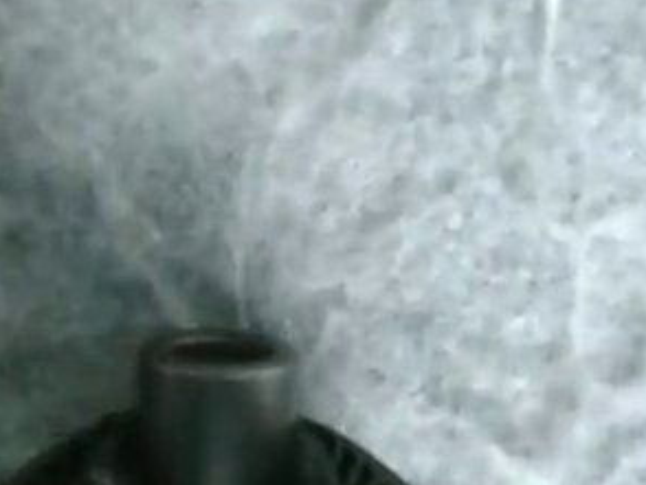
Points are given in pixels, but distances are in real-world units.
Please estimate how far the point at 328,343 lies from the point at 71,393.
0.032 meters
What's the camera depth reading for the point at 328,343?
0.121 meters
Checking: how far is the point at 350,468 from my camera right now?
0.108 meters
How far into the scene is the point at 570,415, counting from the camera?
0.124 meters
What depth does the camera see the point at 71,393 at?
0.118 meters
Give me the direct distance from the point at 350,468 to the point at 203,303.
0.027 meters
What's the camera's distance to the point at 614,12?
0.126 meters
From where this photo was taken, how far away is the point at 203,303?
0.120 meters
